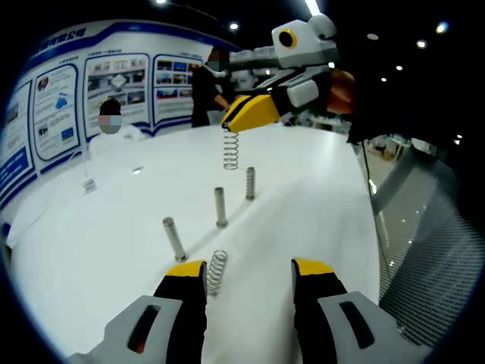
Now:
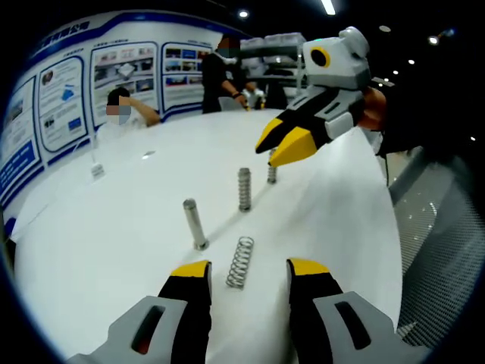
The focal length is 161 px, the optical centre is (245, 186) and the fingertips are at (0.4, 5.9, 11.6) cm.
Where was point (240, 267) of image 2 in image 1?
[214, 277]
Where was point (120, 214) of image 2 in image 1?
[110, 228]
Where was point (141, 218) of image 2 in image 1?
[128, 232]
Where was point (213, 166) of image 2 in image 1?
[195, 183]
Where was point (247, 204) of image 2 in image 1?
[224, 220]
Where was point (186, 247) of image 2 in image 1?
[168, 259]
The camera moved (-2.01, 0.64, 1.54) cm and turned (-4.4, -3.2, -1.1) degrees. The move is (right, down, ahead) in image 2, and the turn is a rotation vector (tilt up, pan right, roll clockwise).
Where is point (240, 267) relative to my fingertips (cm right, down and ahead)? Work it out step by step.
Match in image 1: (214, 277)
Lens distortion: too large to triangulate
Estimated depth ≈ 13.1 cm
Right of the camera ≈ -0.5 cm
Down from the camera ≈ 7.3 cm
From the fingertips = (right, down, depth) - fingertips = (-0.5, 7.3, 13.1) - (0.4, 5.9, 11.6) = (-0.9, 1.4, 1.5) cm
Would the fingertips close on that exact spot? no
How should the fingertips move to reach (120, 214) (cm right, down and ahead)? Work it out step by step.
Match in image 1: (110, 228)
Lens distortion: too large to triangulate
Estimated depth ≈ 18.9 cm
Right of the camera ≈ -19.1 cm
Down from the camera ≈ 4.3 cm
From the fingertips = (right, down, depth) - fingertips = (-19.1, 4.3, 18.9) - (0.4, 5.9, 11.6) = (-19.5, -1.6, 7.3) cm
Would the fingertips close on that exact spot? no
